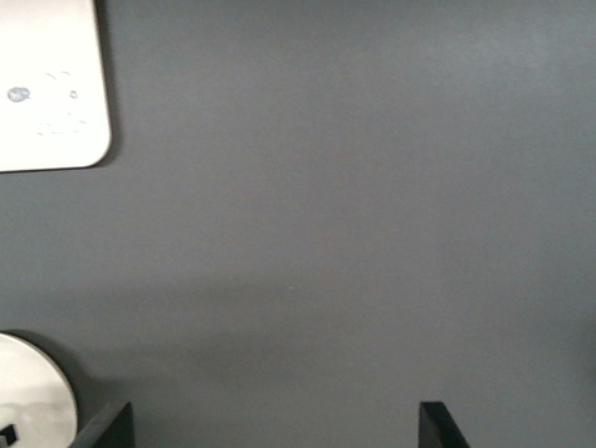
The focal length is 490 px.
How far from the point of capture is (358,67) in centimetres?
48.0

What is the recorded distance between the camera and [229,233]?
1.722 ft

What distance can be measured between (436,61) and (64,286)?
0.47 m

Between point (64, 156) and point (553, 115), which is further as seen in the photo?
point (64, 156)

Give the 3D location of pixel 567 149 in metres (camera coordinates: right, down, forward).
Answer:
(0.259, -0.072, 0.468)

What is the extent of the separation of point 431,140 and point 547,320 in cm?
22.3

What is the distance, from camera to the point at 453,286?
50.4 centimetres

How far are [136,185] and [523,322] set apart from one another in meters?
0.44

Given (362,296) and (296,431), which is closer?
(362,296)

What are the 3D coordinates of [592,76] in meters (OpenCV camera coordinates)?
(0.274, -0.137, 0.455)

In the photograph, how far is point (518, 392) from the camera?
0.51 metres

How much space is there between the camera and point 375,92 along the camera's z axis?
482mm

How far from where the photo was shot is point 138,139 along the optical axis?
52.0 cm

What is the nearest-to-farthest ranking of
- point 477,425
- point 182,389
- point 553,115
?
1. point 553,115
2. point 477,425
3. point 182,389

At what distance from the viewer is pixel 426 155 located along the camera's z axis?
19.13 inches

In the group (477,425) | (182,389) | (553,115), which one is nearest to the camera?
(553,115)

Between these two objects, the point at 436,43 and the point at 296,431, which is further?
the point at 296,431

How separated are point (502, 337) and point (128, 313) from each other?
0.41m

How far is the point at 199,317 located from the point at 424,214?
271mm

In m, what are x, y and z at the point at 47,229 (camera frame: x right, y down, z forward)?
(-0.285, 0.007, 0.551)

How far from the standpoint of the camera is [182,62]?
0.50 metres

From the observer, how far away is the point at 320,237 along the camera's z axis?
1.684 ft

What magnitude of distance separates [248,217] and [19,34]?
0.30 m
